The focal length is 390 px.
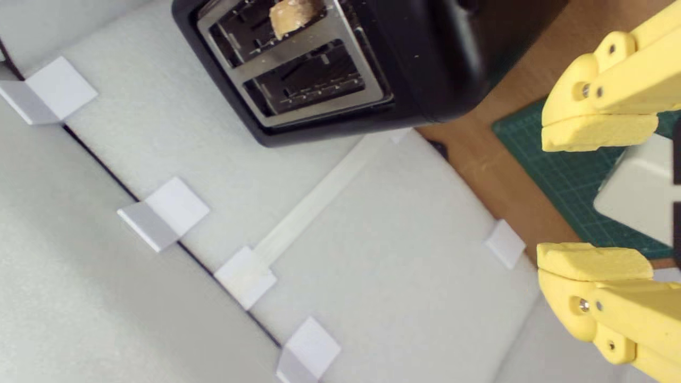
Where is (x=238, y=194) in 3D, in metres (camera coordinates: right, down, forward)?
(-0.136, -0.011, 0.599)

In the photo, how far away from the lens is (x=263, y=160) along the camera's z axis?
2.055 feet

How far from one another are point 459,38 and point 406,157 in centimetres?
44.3

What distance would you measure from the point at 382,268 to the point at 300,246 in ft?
0.489

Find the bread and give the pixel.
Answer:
(291, 13)

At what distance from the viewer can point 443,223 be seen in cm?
74.1

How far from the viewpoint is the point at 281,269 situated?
1.966 ft

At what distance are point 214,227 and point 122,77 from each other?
25.0 centimetres

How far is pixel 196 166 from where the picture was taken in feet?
1.913

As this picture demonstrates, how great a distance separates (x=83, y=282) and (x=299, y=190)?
318 millimetres

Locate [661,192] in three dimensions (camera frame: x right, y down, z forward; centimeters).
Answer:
(40.7, -1.2, 48.4)

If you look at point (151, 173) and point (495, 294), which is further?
point (495, 294)

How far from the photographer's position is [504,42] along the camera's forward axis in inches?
12.85

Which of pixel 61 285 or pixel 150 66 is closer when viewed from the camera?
pixel 61 285

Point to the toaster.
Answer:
(425, 64)

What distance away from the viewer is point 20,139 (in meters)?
0.474

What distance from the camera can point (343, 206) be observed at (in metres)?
0.664

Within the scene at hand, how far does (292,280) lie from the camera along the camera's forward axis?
60.3 centimetres

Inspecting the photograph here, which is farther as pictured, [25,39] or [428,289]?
[428,289]
